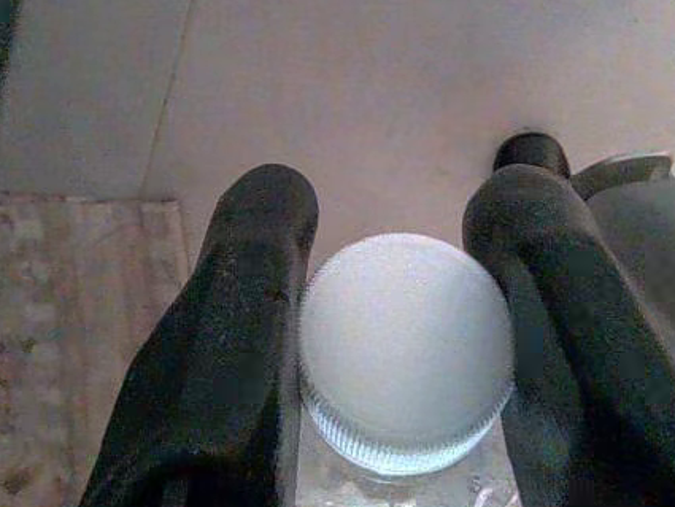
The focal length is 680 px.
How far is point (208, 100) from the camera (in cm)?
66.0
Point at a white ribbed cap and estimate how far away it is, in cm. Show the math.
Position in the image: (407, 350)
Endpoints: (397, 234), (416, 475)
Apparent size = √((416 − 397)² + (475 − 234)²) = 242 px
Actual size ≈ 2.8 cm
Distance from the camera = focal length × actual size ÷ apparent size = 680 × 2.8 ÷ 242 = 7.9 cm
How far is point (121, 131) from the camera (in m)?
0.677
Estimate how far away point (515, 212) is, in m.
0.087
